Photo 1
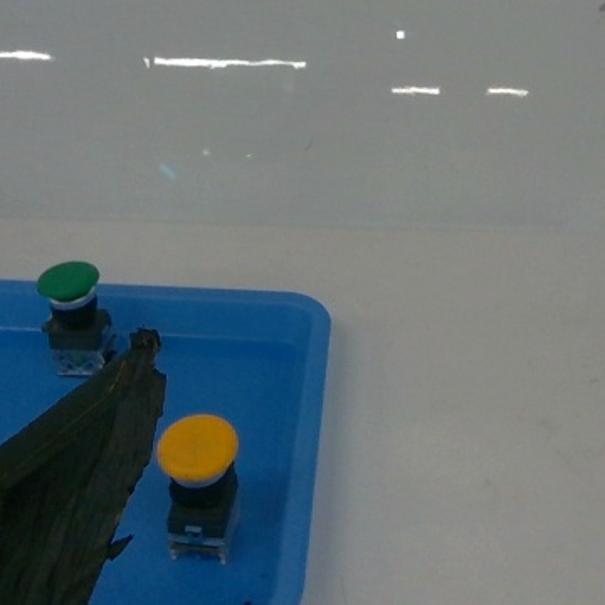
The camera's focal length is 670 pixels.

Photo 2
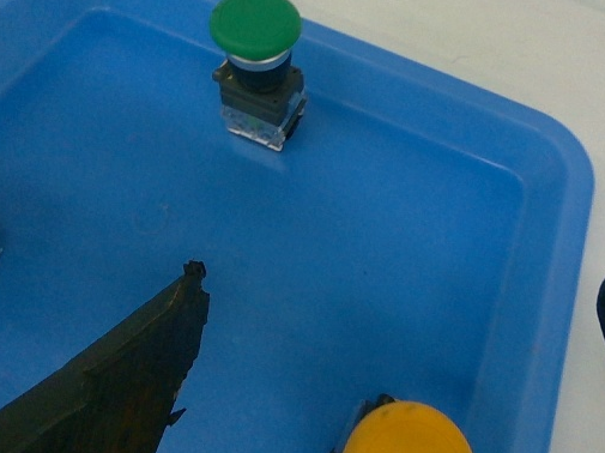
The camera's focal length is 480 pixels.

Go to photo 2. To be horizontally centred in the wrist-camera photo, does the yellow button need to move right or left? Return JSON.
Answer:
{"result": "left"}
